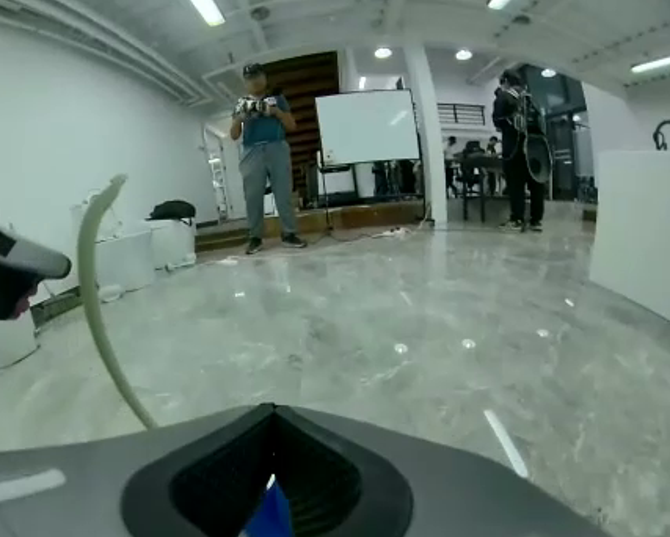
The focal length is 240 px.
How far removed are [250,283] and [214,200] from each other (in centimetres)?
366.9

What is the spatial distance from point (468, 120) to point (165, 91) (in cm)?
972.8

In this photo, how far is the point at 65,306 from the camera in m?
0.934

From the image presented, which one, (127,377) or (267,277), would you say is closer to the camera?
(127,377)

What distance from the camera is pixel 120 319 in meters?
0.804

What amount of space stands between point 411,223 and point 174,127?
369.8 centimetres

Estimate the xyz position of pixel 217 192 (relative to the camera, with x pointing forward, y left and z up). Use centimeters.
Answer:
(434.3, 232.9, 160.6)

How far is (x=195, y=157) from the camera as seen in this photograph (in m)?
3.399

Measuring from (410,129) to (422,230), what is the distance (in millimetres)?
1241

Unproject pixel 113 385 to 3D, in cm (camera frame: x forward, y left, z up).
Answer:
(40.1, 56.0, -30.4)

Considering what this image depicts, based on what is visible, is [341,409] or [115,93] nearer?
[341,409]

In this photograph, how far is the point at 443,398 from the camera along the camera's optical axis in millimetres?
410

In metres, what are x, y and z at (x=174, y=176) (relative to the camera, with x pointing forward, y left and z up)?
(2.826, 2.235, 1.394)

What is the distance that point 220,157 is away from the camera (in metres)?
4.246

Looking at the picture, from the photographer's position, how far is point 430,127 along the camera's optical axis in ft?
9.546

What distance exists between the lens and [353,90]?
3.114 m

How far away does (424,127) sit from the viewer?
2.916m

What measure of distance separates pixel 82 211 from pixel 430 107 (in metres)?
3.883

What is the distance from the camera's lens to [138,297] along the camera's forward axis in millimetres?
1106

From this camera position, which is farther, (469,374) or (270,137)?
(270,137)

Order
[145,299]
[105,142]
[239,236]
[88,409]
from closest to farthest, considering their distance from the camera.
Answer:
[88,409]
[145,299]
[105,142]
[239,236]

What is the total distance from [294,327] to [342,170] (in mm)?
3659

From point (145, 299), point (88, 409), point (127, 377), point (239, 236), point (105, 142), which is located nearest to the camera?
point (88, 409)
